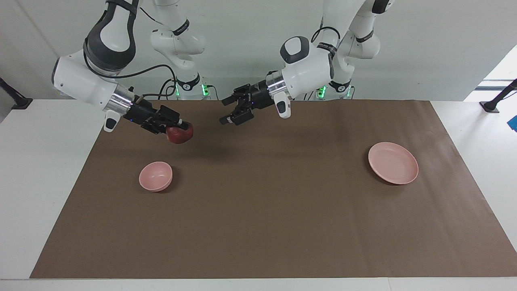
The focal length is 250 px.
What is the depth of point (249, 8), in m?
1.499
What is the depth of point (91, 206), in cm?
90.6
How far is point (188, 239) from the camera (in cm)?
84.4
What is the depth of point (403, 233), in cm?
86.3
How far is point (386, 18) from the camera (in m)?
1.558
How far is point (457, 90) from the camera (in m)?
2.046
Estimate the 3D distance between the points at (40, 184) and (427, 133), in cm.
163.7
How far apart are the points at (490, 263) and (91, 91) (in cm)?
129.8
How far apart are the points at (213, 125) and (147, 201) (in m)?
0.430
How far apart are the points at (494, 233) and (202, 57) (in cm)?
178.3
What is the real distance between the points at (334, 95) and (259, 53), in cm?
68.9
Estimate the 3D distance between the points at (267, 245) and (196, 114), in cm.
68.3
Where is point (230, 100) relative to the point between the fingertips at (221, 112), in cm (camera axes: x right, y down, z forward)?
2.5, -4.2, 1.9
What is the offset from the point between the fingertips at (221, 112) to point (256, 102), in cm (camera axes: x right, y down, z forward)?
10.9, -2.0, -6.5
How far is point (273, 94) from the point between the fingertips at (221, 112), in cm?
18.0
